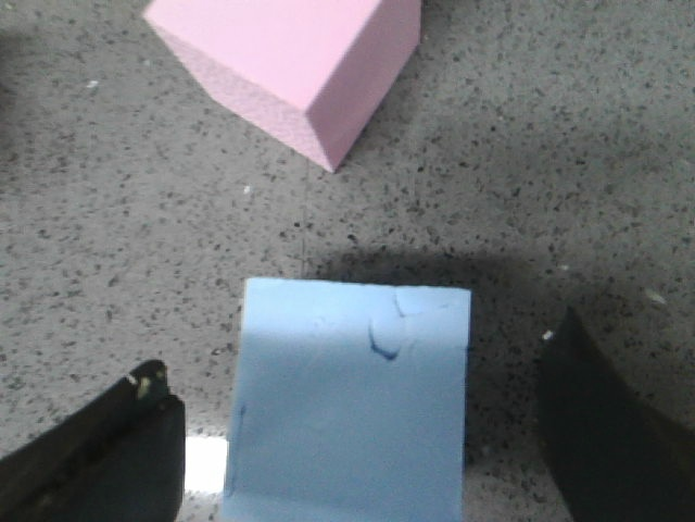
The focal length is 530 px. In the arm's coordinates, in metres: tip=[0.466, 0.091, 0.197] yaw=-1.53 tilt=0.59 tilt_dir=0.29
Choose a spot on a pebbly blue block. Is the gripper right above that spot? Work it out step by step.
Pebbly blue block: at (345, 430)
Going straight down, the gripper lands at: (369, 390)
Gap right in the picture ≈ -0.005 m
Gap up in the picture ≈ -0.010 m
Picture right, in the arm's axes = (cos(yaw), sin(yaw)) = (cos(-1.53), sin(-1.53)) = (0.041, -0.999)
Picture up, in the arm's axes = (-sin(yaw), cos(yaw)) = (0.999, 0.041)
Move = gap right · picture right + gap up · picture up = -0.005 · (0.041, -0.999) + (-0.010) · (0.999, 0.041) = (-0.010, 0.005) m
Target = tip + move = (0.466, 0.091) + (-0.010, 0.005) = (0.456, 0.096) m
Length of the move = √((-0.010)² + 0.005²) = 0.011 m
Lined up (within 0.02 m)? 0.011 < 0.02, so yes
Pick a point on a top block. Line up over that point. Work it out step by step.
Top block: at (302, 67)
Going straight down, the gripper lands at: (369, 390)
Gap right in the picture ≈ -0.014 m
Gap up in the picture ≈ 0.088 m
Picture right, in the arm's axes = (cos(yaw), sin(yaw)) = (cos(-1.53), sin(-1.53)) = (0.041, -0.999)
Picture up, in the arm's axes = (-sin(yaw), cos(yaw)) = (0.999, 0.041)
Move = gap right · picture right + gap up · picture up = -0.014 · (0.041, -0.999) + 0.088 · (0.999, 0.041) = (0.087, 0.018) m
Target = tip + move = (0.466, 0.091) + (0.087, 0.018) = (0.553, 0.109) m
Length of the move = √(0.087² + 0.018²) = 0.089 m
Lined up to begin with (within 0.02 m)? 0.089 ≥ 0.02, so no
